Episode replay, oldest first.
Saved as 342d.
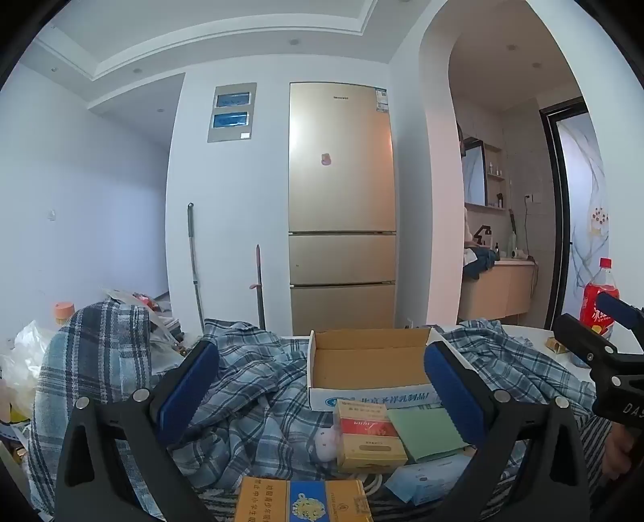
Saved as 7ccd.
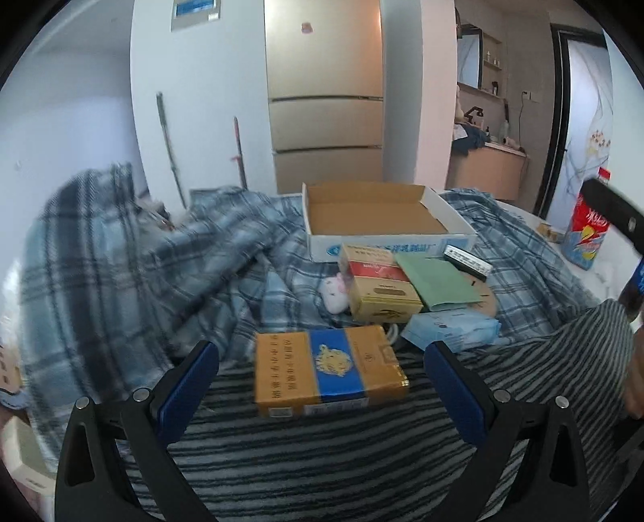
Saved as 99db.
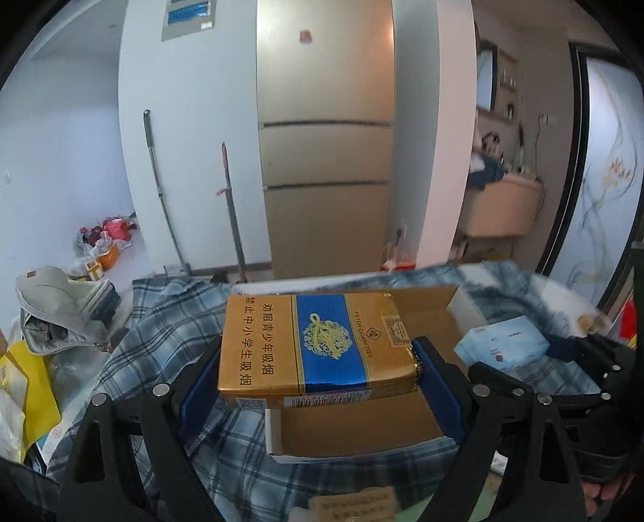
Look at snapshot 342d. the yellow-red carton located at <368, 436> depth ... 18 centimeters
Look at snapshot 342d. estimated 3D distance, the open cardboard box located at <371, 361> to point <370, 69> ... 215 centimeters
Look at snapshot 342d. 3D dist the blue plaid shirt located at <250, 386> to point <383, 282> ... 100 centimeters
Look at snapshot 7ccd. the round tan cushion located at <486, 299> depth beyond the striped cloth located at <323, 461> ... 13 centimeters
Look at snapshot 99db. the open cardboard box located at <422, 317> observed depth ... 31 centimeters
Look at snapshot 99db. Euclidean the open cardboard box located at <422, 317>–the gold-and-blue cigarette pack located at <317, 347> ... 25 centimeters
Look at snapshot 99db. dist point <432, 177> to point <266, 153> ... 78 centimeters
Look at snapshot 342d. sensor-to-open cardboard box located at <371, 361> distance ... 41 centimeters
